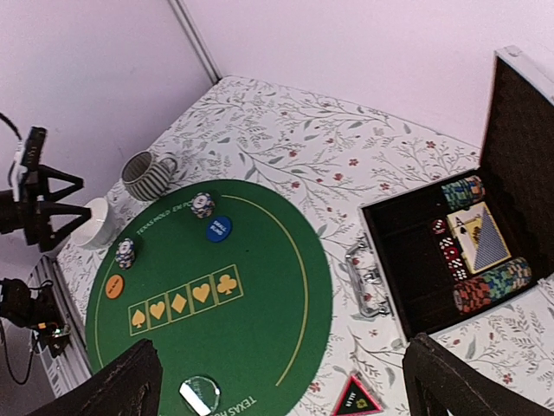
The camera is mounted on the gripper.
**Suppose the blue disc at <218, 230> and the orange disc at <116, 283> swapped positions. From the camera's view, which side of the orange disc at <116, 283> would the blue disc at <218, 230> sit on, right or left?
A. right B. left**
B. left

**If you need the longer item, which of the blue disc at <218, 230> or the striped cup at <147, 173> should you not choose?
A. the striped cup B. the blue disc**
B. the blue disc

**After a horizontal flip of the picture, would the orange disc at <116, 283> sit further to the left or right than the blue disc at <218, 230>?
A. right B. left**
A. right

**Is the arm less likely to bump nearby things while moving the striped cup at <147, 173> than while moving the blue disc at <218, 230>?
A. no B. yes**
A. no

